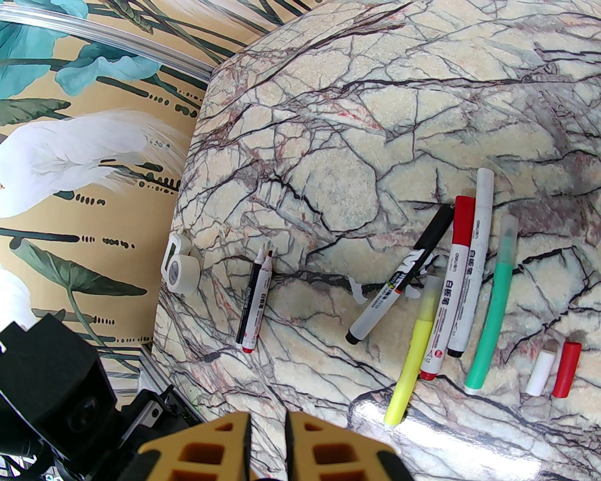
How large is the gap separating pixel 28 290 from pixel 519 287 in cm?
80.9

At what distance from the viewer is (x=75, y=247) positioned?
1.976ft

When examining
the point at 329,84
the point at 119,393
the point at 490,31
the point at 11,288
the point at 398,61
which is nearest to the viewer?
the point at 490,31

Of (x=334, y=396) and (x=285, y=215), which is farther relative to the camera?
(x=285, y=215)

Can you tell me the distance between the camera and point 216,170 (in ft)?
1.787

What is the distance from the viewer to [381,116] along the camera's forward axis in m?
0.294

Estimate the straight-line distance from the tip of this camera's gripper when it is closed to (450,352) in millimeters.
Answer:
169

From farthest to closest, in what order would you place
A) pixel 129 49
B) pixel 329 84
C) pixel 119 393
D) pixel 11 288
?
pixel 119 393, pixel 129 49, pixel 11 288, pixel 329 84

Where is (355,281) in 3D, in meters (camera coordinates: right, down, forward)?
(0.079, 0.035, 0.291)

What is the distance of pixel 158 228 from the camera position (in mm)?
726

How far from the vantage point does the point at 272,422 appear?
33.4 centimetres

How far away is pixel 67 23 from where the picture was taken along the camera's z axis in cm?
47.1

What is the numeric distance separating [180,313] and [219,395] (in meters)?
0.191

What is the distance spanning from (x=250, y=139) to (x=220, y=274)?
21.4 centimetres

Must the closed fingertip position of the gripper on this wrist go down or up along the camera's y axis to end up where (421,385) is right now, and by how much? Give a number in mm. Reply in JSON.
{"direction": "down", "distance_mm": 67}

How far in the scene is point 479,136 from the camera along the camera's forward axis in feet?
0.685

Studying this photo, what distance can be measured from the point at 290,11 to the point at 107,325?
0.783 meters

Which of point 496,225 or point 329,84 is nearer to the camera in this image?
point 496,225

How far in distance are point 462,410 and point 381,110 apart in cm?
29.4

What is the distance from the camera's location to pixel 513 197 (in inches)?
7.19

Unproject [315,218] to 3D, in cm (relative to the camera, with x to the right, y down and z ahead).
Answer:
(4.8, -2.8, 34.3)

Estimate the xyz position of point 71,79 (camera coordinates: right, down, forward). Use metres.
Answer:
(-0.464, -0.381, 0.537)

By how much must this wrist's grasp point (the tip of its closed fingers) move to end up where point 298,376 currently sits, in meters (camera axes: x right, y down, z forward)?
(0.027, 0.094, 0.230)

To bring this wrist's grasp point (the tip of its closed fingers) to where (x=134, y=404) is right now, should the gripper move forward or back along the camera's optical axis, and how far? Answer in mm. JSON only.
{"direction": "forward", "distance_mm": 65}

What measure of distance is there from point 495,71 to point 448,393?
0.282 metres

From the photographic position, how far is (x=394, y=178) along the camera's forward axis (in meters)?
0.275

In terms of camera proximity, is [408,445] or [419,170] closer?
[408,445]
